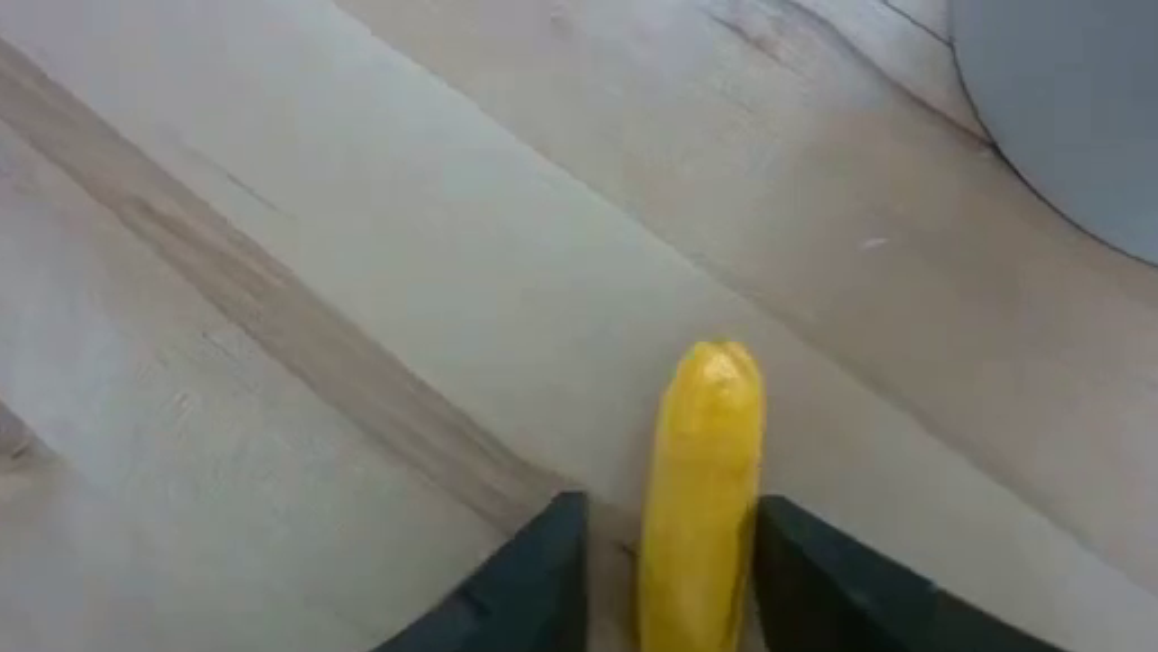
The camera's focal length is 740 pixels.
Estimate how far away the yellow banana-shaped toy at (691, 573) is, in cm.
10.1
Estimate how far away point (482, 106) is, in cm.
12.7
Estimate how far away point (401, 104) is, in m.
0.126
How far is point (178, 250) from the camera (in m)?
0.117
